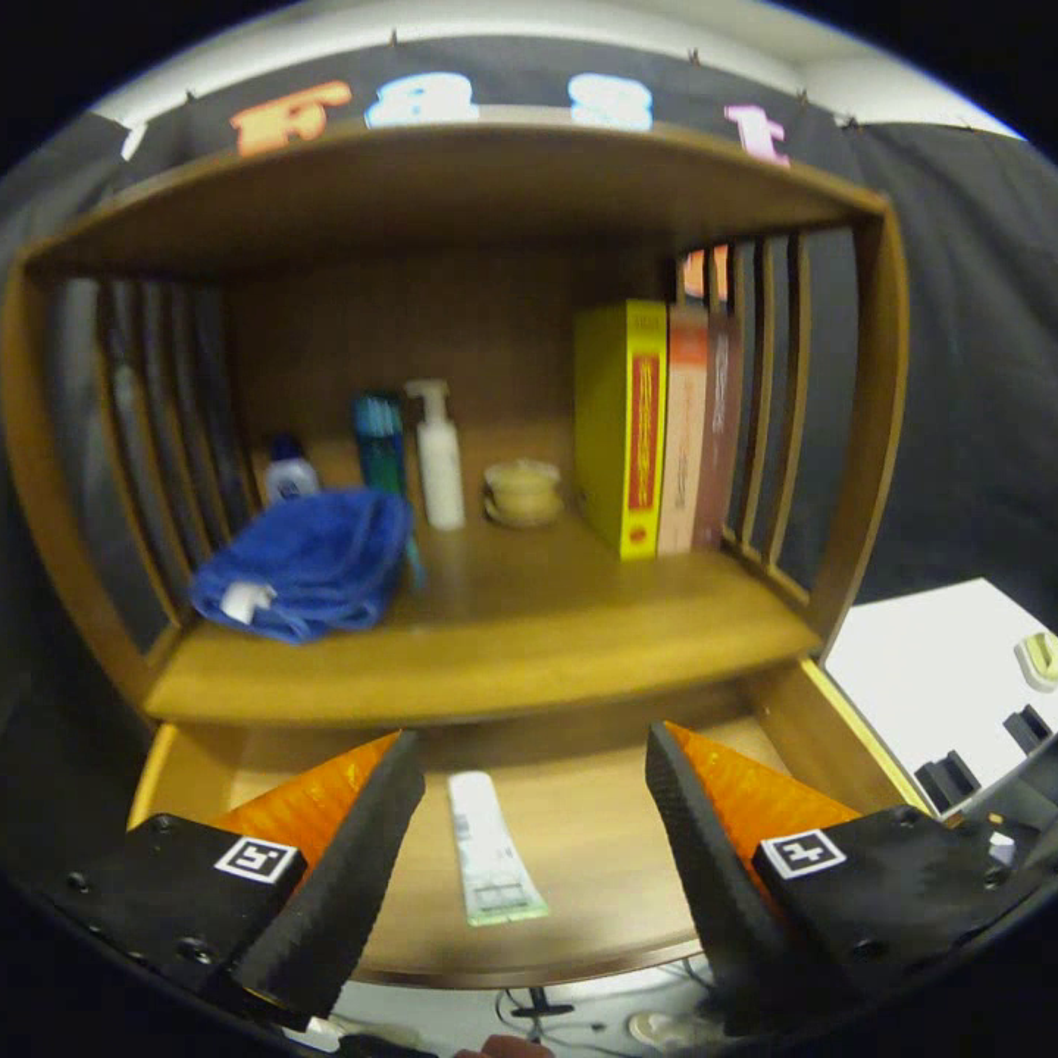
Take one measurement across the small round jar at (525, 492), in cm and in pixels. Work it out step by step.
True size ≈ 10.0 cm
Edges: (483, 497), (563, 489)
Apparent size = sqrt((563 - 483)^2 + (497 - 489)^2) = 80 px
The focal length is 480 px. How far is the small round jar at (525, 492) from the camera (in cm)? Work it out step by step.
Depth = focal length * true size / apparent size = 480 * 10.0 / 80 = 60.0 cm
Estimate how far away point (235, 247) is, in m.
0.305
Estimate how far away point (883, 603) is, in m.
0.617
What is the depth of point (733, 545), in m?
0.495
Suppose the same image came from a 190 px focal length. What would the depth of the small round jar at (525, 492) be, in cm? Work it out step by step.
Depth = focal length * true size / apparent size = 190 * 10.0 / 80 = 23.8 cm
